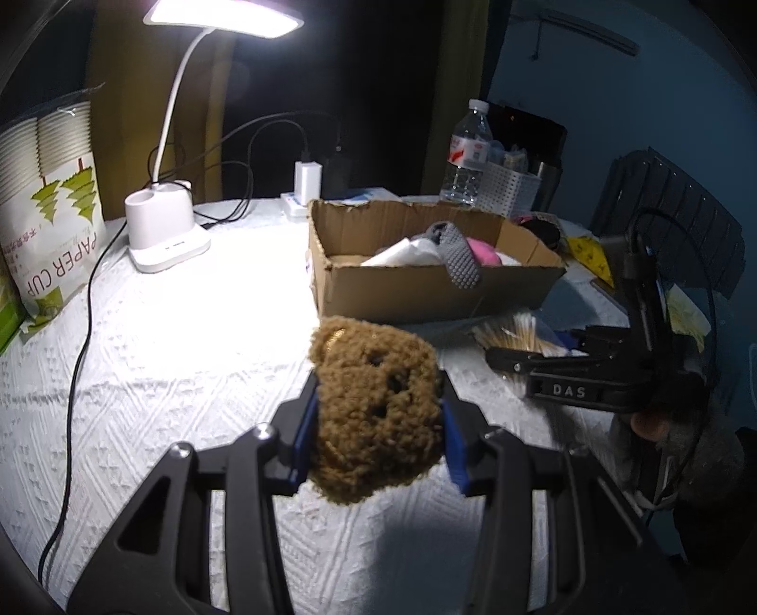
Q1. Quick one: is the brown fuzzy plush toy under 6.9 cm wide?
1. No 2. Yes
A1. 2

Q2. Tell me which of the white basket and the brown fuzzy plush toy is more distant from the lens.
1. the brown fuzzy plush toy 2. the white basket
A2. 2

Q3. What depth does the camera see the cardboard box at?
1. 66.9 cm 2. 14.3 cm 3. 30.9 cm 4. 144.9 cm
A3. 3

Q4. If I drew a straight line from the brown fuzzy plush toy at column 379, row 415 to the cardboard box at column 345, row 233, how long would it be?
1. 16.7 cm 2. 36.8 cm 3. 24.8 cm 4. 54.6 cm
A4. 3

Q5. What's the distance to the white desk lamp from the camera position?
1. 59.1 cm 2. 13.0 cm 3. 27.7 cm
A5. 3

